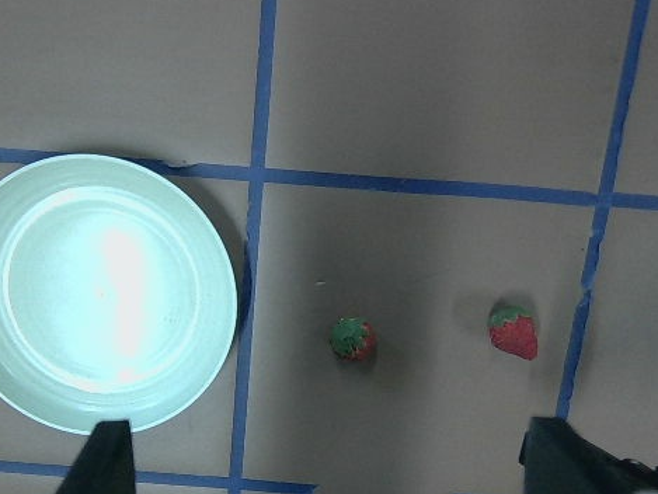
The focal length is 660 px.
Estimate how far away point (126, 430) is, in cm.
14.0
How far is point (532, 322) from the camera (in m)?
0.446
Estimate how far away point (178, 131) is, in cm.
44.1
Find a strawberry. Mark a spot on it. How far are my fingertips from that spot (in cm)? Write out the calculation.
Where the fingertips would meet: pixel (328, 438), depth: about 15.9 cm
Strawberry: pixel (511, 324), depth: about 44.1 cm
Ahead = object depth - fingertip depth = 44.1 - 15.9 = 28.2 cm
Right of the fingertips: about 14.4 cm
Down from the fingertips: about -0.8 cm
Distance = sqrt(ahead^2 + right^2 + down^2) = sqrt(28.2^2 + 14.4^2 + (-0.8)^2) = 31.7 cm
